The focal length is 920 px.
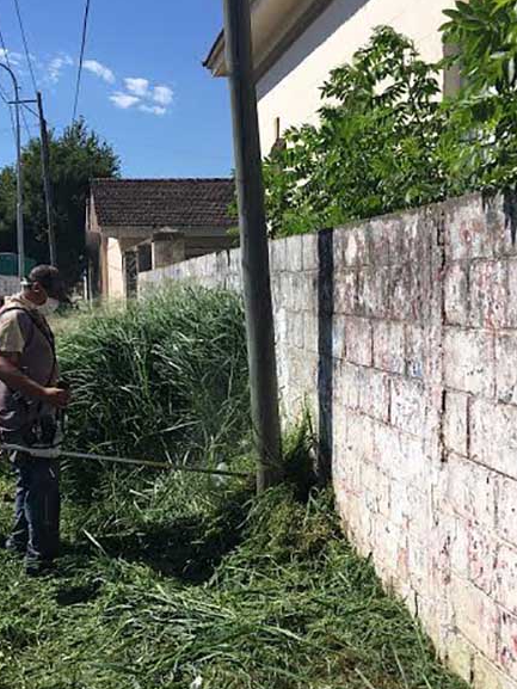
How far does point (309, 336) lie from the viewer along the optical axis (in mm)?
5278

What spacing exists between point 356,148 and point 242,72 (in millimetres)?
838

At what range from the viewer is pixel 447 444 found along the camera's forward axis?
336 centimetres

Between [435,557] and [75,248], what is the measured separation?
3821 centimetres

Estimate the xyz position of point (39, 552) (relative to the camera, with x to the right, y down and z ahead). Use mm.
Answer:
(-1212, 1154, 4999)

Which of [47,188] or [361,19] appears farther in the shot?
[47,188]

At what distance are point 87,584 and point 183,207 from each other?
1035 inches

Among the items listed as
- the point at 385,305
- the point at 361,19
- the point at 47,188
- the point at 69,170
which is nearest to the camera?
the point at 385,305

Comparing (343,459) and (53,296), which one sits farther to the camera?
(53,296)

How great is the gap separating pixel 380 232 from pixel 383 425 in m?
0.85

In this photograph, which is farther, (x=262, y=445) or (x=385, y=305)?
(x=262, y=445)

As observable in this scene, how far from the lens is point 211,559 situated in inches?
190

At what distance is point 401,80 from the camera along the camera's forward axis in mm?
6290

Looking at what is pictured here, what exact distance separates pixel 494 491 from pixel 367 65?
4.09 meters

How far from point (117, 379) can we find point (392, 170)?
2.85 meters

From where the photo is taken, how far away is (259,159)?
5282 millimetres

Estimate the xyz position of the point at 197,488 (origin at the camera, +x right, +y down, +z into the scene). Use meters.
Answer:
(-0.37, 0.88, 5.54)

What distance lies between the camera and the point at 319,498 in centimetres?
484

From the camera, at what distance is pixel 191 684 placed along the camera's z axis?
11.1 ft

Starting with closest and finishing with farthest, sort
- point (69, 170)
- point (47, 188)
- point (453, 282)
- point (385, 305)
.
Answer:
point (453, 282) < point (385, 305) < point (47, 188) < point (69, 170)

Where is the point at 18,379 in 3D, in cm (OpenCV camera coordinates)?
(-133, 19, 502)

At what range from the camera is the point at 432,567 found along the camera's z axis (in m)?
3.47

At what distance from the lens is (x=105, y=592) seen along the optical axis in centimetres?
453
